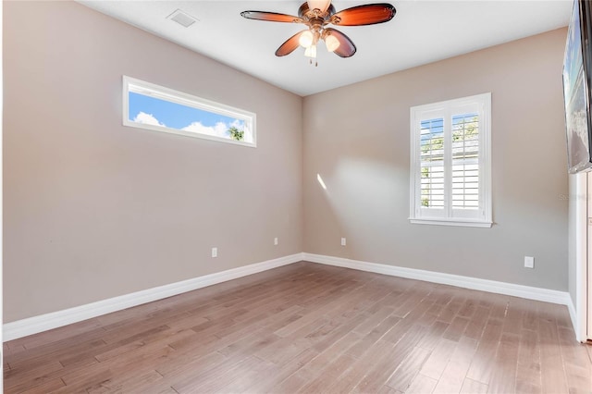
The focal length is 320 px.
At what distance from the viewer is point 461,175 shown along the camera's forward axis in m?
3.97

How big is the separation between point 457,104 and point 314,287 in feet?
9.60

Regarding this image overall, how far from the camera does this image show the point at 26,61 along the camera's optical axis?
2.71 meters

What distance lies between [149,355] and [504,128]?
14.0 feet

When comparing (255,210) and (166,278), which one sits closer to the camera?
(166,278)

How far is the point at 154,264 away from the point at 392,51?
12.4 ft

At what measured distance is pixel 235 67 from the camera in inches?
171

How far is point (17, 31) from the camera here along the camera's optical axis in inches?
105

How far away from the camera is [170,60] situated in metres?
3.68

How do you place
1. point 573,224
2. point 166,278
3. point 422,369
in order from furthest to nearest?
point 166,278
point 573,224
point 422,369

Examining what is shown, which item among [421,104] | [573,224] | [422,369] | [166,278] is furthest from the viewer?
[421,104]

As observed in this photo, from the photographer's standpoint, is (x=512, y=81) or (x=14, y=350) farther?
(x=512, y=81)

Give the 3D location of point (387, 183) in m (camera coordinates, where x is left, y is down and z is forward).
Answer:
(-1.33, -0.20, 4.63)

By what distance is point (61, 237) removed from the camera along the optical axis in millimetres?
2889

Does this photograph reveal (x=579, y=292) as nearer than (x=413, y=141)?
Yes

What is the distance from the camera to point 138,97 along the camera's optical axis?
3482 millimetres

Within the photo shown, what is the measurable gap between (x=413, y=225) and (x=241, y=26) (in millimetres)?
3261

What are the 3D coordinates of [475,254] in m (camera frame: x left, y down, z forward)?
(-2.21, 0.71, 3.90)

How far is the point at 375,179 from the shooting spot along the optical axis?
15.6 ft

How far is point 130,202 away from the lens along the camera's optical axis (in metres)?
3.35

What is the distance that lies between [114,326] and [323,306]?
199 centimetres

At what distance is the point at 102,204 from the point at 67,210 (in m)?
0.29

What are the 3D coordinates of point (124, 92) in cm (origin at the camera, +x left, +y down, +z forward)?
(177, -109, 329)
